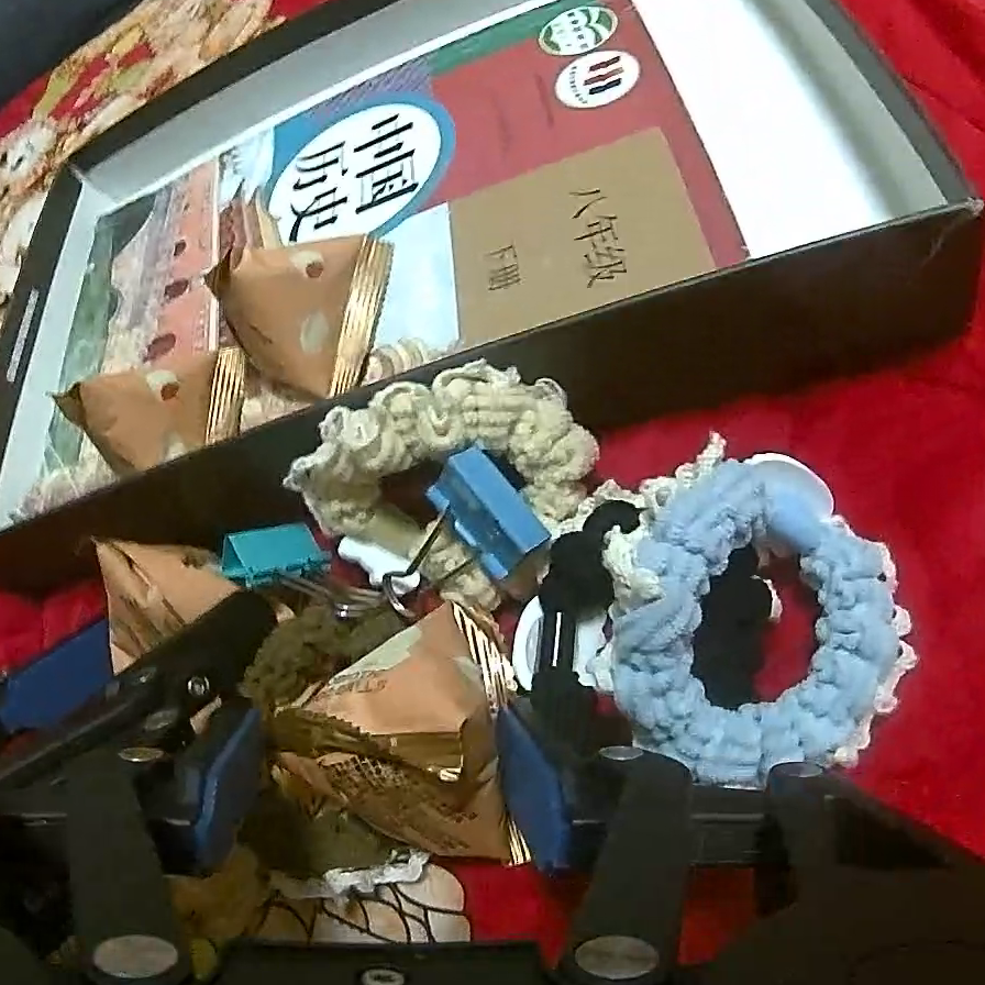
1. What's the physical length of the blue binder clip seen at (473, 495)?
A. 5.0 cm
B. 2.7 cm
B
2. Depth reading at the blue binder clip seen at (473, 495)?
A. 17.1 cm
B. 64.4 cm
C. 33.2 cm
A
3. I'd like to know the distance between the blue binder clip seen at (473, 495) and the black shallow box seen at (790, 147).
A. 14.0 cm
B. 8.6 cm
A
